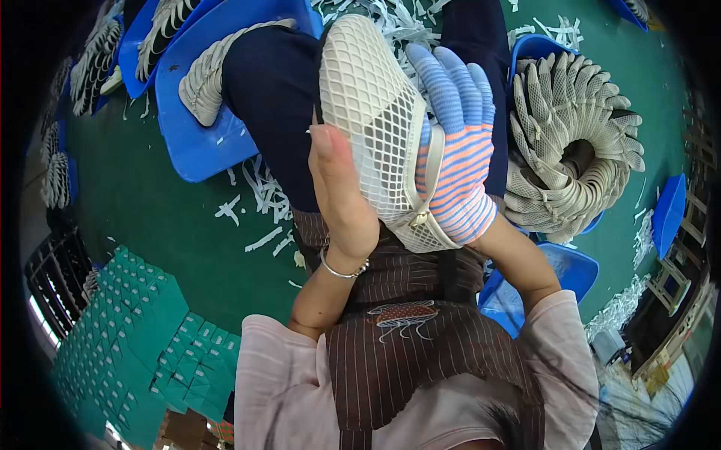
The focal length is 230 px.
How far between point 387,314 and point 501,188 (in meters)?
0.334

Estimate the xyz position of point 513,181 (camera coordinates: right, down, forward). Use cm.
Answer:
(32.2, -11.5, 45.0)

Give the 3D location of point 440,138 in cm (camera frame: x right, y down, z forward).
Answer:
(4.3, -6.0, 13.6)

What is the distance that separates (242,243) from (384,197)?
2.977ft

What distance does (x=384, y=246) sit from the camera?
335 mm

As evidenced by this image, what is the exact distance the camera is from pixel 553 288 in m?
0.249

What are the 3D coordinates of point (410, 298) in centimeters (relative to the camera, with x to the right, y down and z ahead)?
(5.1, 9.4, 31.0)

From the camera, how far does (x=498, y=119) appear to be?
373 millimetres

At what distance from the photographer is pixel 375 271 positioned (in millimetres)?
337

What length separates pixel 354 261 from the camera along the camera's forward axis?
0.178 metres

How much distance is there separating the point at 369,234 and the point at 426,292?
0.199 m

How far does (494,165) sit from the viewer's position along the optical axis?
1.235ft

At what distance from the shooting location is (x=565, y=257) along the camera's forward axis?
803 millimetres

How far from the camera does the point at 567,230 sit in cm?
46.7

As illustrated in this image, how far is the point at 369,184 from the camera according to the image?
5.16 inches
